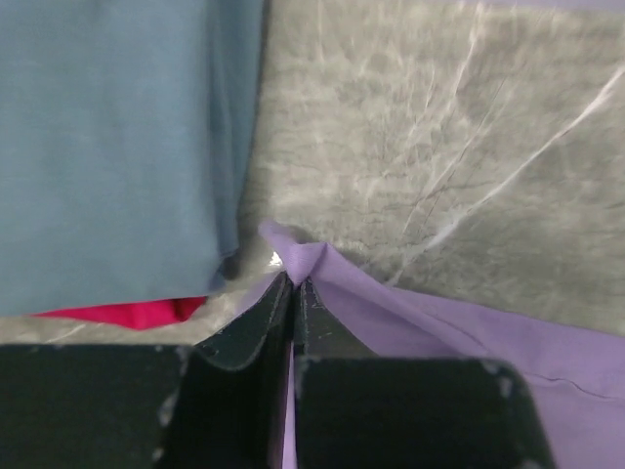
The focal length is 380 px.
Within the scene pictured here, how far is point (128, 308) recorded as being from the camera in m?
0.195

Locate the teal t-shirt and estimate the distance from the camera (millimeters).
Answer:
(117, 147), 150 millimeters

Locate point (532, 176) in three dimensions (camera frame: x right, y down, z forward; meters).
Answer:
(0.106, -0.029, 0.182)

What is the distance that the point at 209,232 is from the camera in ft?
0.533

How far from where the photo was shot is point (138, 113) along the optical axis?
0.151m

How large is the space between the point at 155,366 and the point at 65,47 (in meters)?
0.162

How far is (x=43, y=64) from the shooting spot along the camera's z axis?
14.4cm

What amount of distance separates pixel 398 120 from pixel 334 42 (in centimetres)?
5.6

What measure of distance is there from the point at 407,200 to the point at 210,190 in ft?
0.314

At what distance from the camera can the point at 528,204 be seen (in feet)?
0.595

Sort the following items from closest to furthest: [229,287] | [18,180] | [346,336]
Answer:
1. [346,336]
2. [18,180]
3. [229,287]

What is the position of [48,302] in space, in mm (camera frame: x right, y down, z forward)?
(-109, 27, 156)

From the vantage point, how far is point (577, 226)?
0.580 ft

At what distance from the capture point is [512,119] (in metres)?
0.186

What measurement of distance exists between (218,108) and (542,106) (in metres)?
0.156

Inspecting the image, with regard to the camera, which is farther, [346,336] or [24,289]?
[24,289]

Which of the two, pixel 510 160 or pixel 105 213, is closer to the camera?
pixel 105 213

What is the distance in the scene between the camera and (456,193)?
0.188 metres
